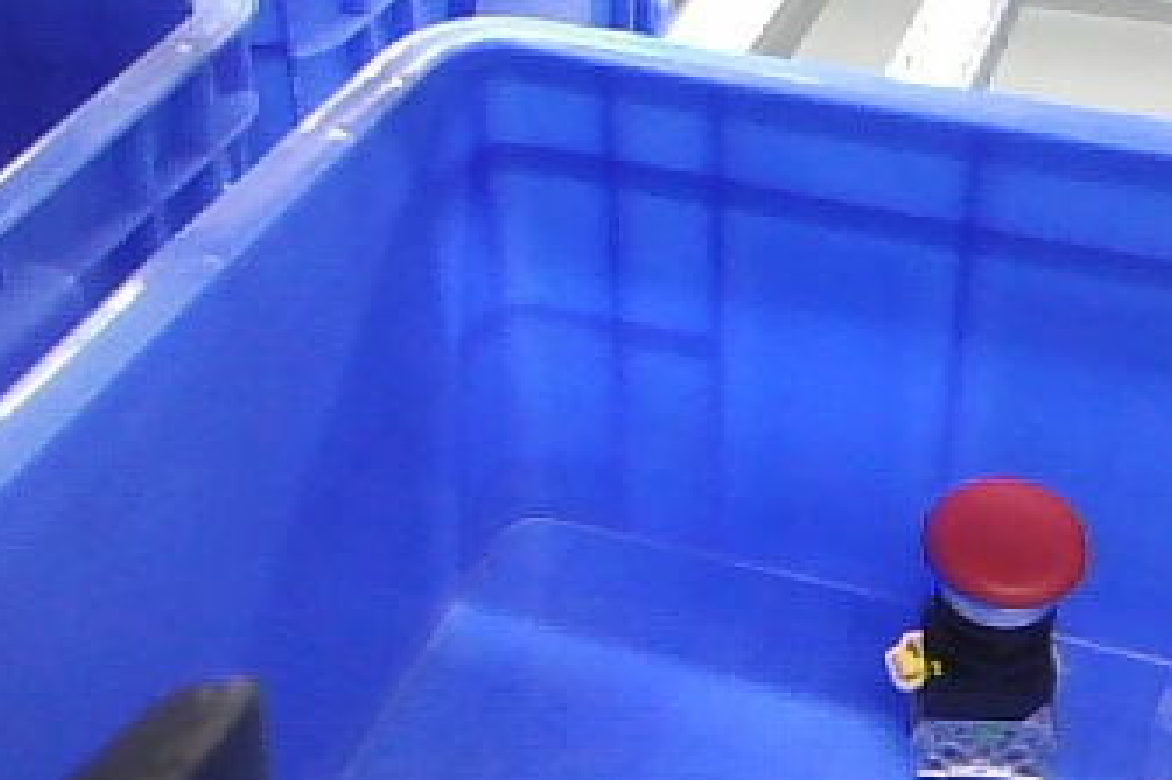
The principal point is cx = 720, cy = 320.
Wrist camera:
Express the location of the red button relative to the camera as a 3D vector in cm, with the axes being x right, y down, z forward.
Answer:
(6.5, 5.1, 38.8)
